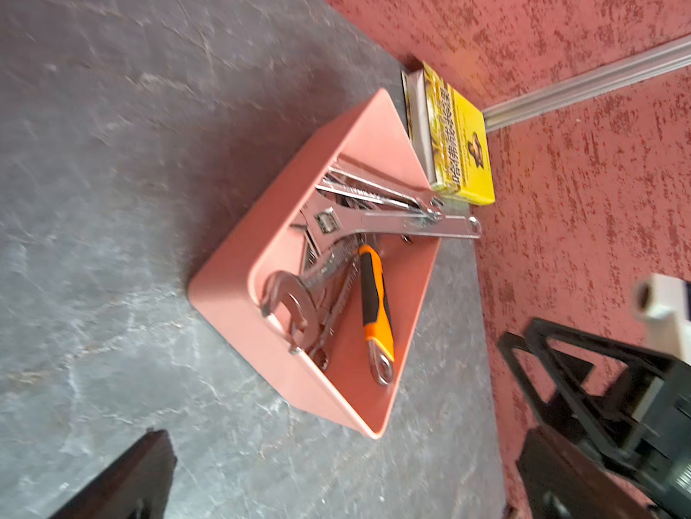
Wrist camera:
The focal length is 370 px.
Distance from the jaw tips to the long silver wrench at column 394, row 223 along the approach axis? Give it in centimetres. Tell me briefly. Looks like 27 cm.
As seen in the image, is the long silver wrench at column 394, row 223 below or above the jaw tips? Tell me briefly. In the image, the long silver wrench at column 394, row 223 is above the jaw tips.
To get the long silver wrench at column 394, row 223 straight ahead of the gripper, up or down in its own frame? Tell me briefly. It's down in the gripper's frame.
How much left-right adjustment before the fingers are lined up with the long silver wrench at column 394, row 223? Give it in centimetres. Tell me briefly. 5 cm to the right, more or less.
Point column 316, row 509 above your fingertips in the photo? No.
